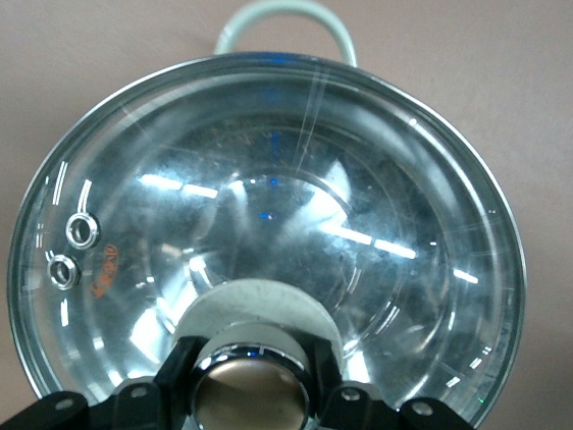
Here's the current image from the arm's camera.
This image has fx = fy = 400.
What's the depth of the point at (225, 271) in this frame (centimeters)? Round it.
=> 21
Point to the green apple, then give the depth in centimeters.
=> not in the image
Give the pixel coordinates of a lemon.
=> no lemon in this image
